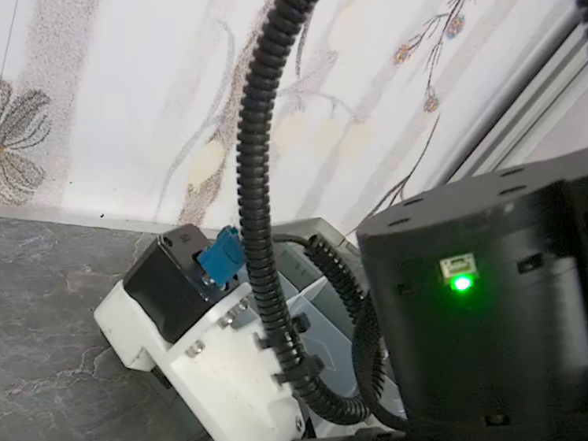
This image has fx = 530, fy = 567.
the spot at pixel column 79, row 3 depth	368 mm
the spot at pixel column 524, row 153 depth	759 mm
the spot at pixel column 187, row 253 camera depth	188 mm
